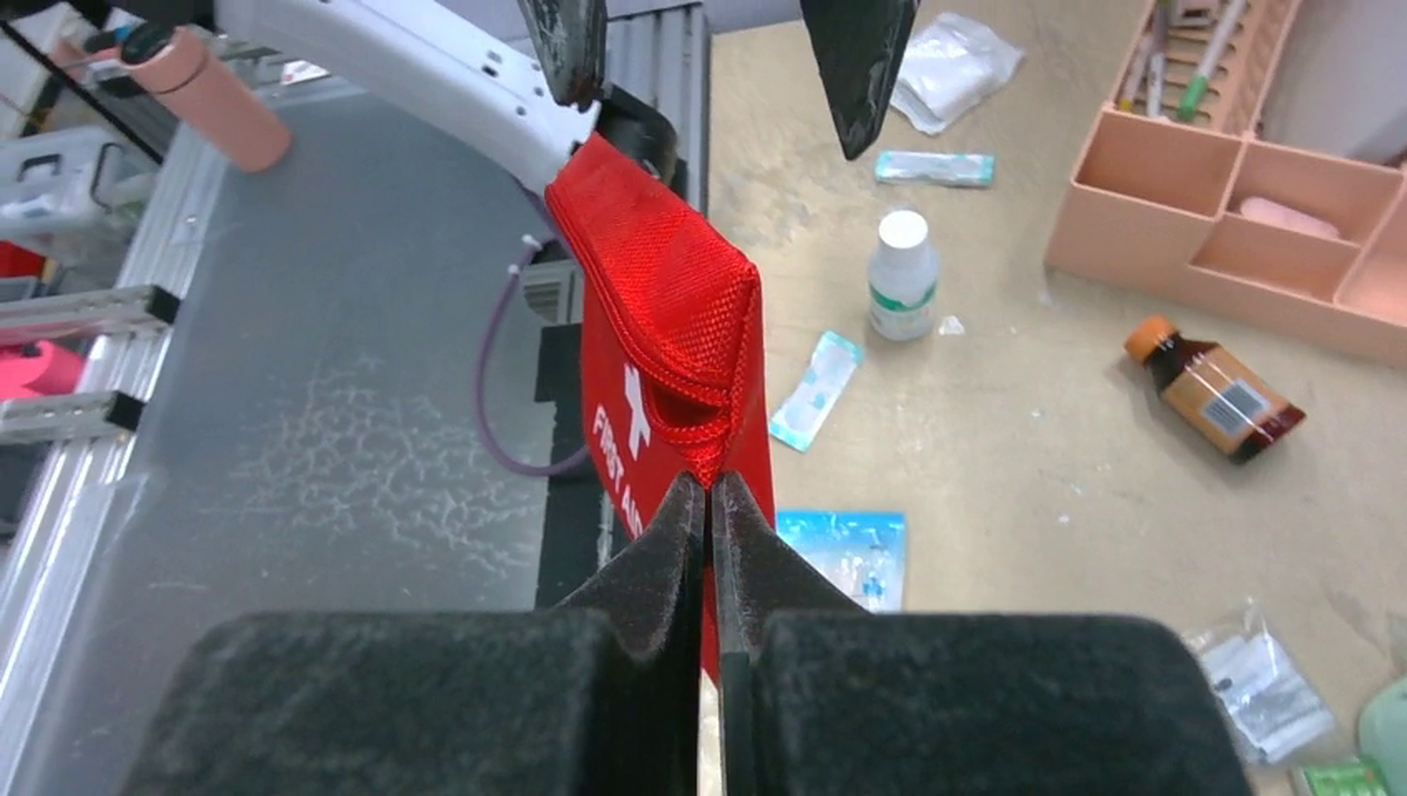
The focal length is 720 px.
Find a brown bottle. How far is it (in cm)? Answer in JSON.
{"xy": [1243, 415], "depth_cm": 40.7}
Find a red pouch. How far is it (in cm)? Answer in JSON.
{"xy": [671, 322], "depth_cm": 13.3}
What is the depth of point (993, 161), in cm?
55.5
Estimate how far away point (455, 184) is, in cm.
65.9
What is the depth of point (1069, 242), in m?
0.482
